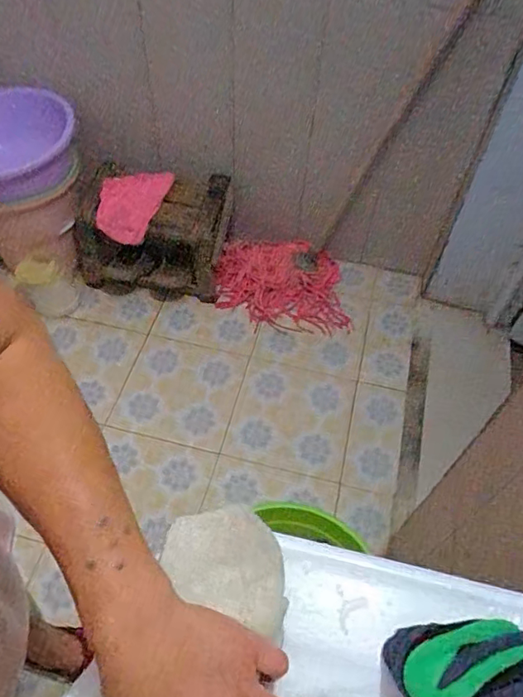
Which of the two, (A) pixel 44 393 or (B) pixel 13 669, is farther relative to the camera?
(B) pixel 13 669

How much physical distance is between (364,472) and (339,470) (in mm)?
60

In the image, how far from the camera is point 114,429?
367 mm

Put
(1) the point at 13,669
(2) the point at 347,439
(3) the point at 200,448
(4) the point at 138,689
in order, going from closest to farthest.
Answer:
(4) the point at 138,689 < (3) the point at 200,448 < (1) the point at 13,669 < (2) the point at 347,439

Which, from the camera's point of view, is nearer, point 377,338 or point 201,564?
point 201,564

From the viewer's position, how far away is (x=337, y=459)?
50.73 inches

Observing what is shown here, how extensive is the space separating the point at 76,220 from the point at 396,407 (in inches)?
39.93

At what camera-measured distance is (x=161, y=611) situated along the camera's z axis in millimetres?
299

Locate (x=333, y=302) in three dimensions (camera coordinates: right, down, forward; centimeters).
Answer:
(20.8, -13.2, 151.2)

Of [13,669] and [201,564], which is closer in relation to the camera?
[201,564]

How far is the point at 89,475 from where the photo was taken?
0.319m

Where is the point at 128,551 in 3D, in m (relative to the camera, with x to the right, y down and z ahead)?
(-0.076, 0.116, 0.302)

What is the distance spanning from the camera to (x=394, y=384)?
1405 mm

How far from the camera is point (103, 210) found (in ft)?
4.876

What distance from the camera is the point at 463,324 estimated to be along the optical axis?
142.9cm

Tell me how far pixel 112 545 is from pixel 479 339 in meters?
1.297

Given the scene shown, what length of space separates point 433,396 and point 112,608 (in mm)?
1197

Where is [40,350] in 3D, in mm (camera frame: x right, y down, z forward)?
(-139, 1, 331)

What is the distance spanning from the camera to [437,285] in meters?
1.445

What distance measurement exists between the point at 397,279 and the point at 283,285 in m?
0.330

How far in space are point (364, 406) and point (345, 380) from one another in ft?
0.288

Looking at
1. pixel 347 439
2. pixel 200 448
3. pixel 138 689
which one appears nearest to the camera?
pixel 138 689

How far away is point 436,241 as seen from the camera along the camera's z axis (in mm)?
1387
